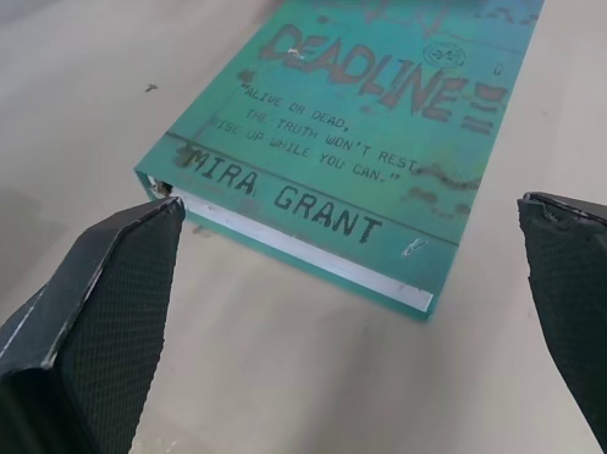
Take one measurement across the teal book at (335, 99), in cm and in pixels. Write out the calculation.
True size: about 16.0 cm
Endpoints: (232, 59), (487, 159)
Size in the image = sqrt((487 - 232)^2 + (159 - 59)^2) = 274 px
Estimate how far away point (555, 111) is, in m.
0.290
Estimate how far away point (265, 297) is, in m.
0.240
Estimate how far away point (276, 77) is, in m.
0.288
